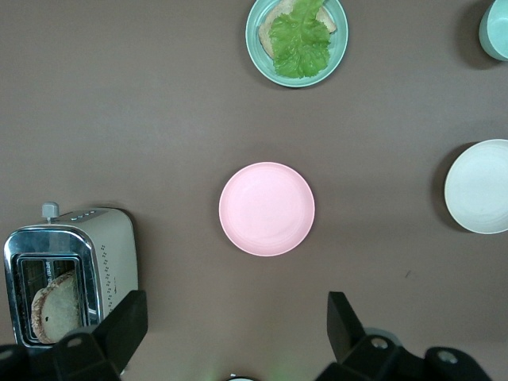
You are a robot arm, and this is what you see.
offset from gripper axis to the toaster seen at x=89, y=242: Left by 26.4 cm, then down by 4.7 cm
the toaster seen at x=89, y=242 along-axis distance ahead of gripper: 33.3 cm
